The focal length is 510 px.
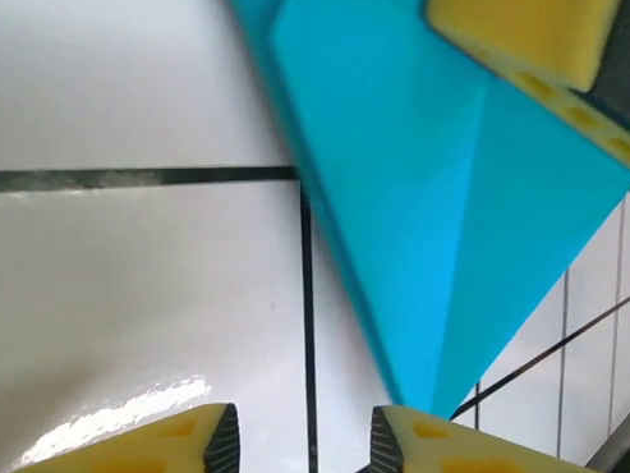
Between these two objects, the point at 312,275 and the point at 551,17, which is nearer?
the point at 551,17

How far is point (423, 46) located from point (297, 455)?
0.377ft

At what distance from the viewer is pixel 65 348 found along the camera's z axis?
9.8cm

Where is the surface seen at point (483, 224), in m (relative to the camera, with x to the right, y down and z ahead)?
(0.043, -0.003, 0.130)

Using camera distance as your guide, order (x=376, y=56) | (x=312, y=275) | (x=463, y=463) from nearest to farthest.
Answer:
1. (x=463, y=463)
2. (x=376, y=56)
3. (x=312, y=275)

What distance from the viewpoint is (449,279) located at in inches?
5.27

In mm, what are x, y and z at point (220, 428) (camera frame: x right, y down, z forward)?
(-15, 31, 81)

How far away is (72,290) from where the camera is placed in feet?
0.32

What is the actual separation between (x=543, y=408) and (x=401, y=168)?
21.9 cm

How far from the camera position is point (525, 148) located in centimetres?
12.3

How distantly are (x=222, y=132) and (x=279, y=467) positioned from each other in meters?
0.09

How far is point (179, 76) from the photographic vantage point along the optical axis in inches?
4.36

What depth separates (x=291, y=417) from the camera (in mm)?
143

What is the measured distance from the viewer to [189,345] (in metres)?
0.12

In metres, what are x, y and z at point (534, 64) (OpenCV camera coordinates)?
(0.041, -0.032, 0.095)

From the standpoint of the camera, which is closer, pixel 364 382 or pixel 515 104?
pixel 515 104

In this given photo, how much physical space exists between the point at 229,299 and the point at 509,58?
82 millimetres

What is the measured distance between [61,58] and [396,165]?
74 millimetres

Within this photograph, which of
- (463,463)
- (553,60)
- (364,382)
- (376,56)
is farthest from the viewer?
(364,382)

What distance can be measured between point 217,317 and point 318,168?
0.143 ft

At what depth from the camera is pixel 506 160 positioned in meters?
0.12

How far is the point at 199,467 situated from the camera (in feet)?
0.22

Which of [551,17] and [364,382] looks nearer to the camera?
[551,17]
